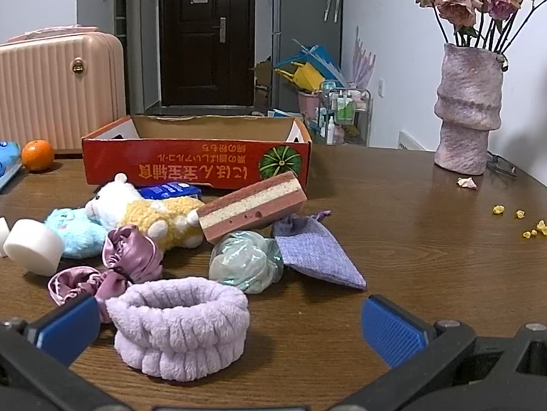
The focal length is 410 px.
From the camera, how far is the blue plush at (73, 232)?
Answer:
I'd estimate 40.1 cm.
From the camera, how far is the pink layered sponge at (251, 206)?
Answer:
I'd estimate 36.7 cm.
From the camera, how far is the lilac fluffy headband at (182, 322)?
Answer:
I'd estimate 25.6 cm.
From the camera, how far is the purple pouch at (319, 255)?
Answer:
I'd estimate 35.4 cm.
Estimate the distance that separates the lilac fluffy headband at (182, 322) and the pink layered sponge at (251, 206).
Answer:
Close to 14.3 cm.
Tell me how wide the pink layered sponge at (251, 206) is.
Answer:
About 3.9 cm.
